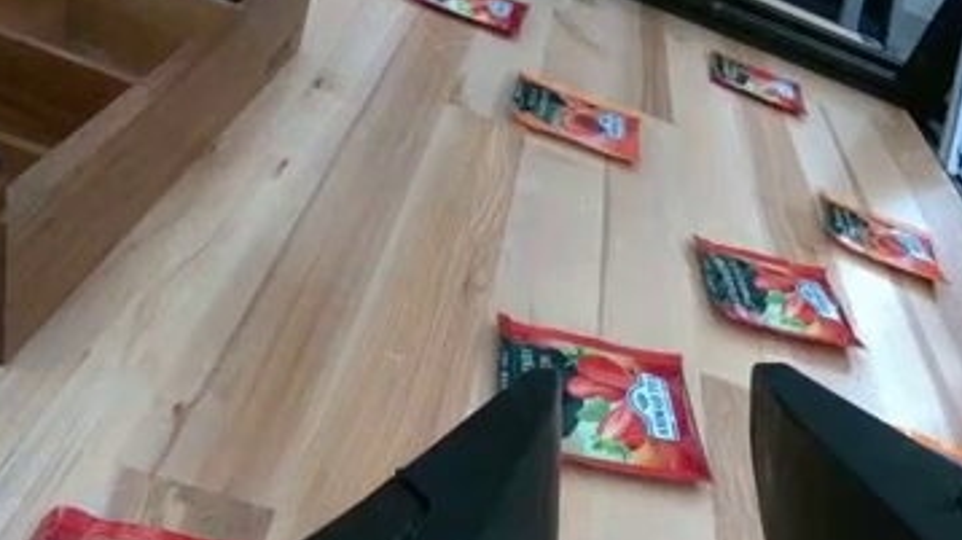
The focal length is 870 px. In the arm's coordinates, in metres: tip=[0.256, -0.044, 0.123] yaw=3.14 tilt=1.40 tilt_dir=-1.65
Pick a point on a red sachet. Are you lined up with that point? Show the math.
Red sachet: pixel (605, 404)
Spot straight below the gripper: below the image
Offset right in the image ≈ 0.047 m
Offset up in the image ≈ 0.153 m
Image right, in the arm's axes = (cos(yaw), sin(yaw)) = (cos(3.14), sin(3.14)) = (-1.000, 0.002)
Image up, in the arm's axes = (-sin(yaw), cos(yaw)) = (-0.002, -1.000)
Move = offset right × image right + offset up × image up = 0.047 × (-1.000, 0.002) + 0.153 × (-0.002, -1.000) = (-0.047, -0.153) m
Target = tip + move = (0.256, -0.044) + (-0.047, -0.153) = (0.209, -0.197) m
Length of the move = √((-0.047)² + (-0.153)²) = 0.160 m
Lined up (within 0.02 m)? 0.160 ≥ 0.02, so no
